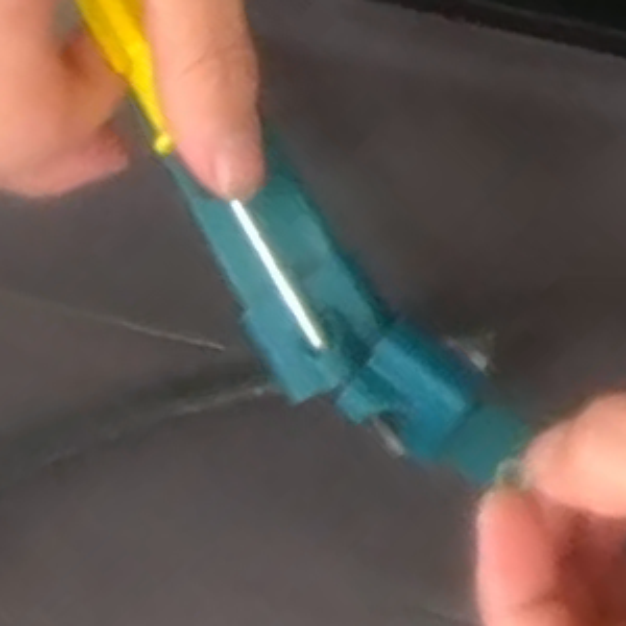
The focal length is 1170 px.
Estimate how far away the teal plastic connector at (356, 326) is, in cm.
26.3
